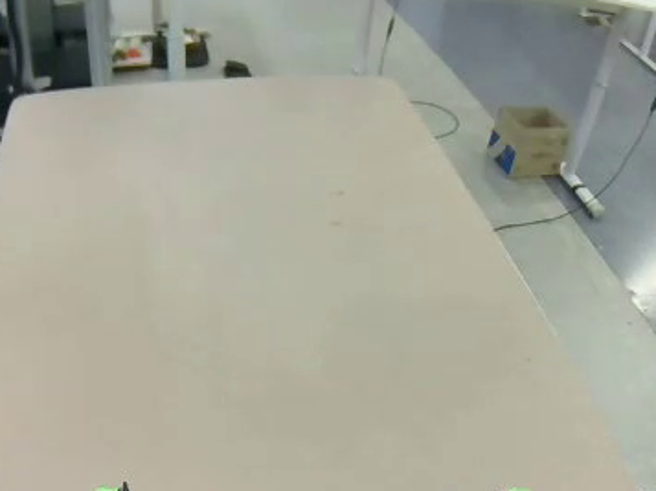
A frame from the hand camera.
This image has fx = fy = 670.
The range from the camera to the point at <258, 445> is 529 mm.
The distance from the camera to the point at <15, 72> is 2363 mm.
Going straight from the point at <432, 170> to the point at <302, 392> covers 408 mm.
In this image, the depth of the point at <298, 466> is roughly 518 mm.
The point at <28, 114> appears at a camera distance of 902 mm.
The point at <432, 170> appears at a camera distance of 871 mm.
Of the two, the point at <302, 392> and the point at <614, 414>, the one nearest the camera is the point at <302, 392>.
